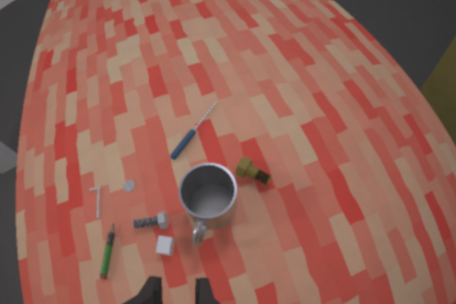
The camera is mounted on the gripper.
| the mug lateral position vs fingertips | 1.1in to the right. |
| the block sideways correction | 1.5in to the left. |
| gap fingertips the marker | 12.1in. |
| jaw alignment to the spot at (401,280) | 13.9in to the right / 4.9in down. |
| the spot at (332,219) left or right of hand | Right. |
